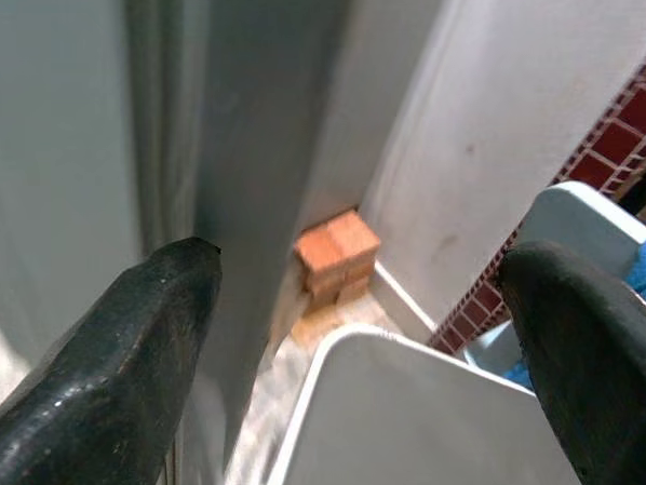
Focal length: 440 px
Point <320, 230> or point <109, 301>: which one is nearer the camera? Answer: The closer one is point <109, 301>.
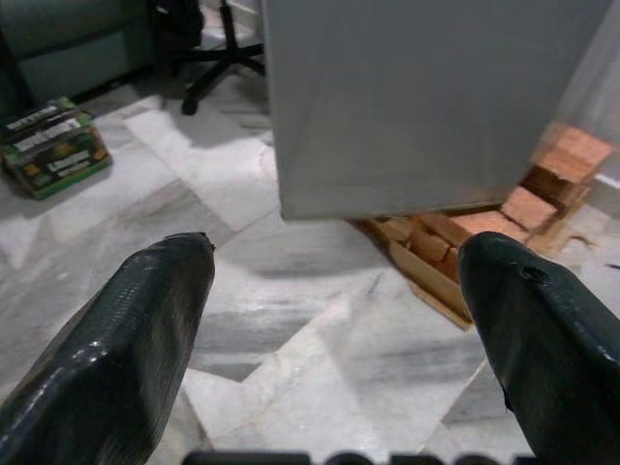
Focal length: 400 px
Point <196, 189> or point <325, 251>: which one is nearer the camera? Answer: The closer one is point <325, 251>.
